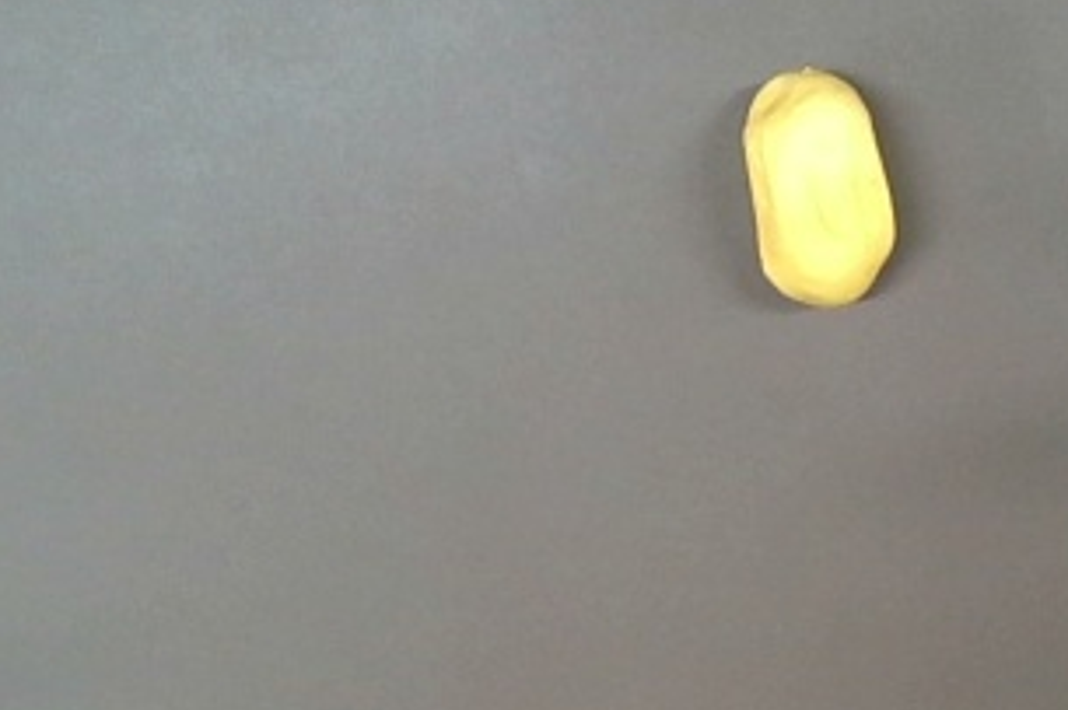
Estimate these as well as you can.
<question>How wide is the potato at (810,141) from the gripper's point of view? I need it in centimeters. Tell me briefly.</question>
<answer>From the image, the width of the potato at (810,141) is estimated at 4.8 cm.</answer>
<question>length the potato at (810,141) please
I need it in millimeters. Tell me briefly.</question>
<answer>Lengthwise, the potato at (810,141) comes in at around 89 mm.</answer>
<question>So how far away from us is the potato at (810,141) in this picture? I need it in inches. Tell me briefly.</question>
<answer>Looking through the camera, the potato at (810,141) is about 19.6 in away.</answer>
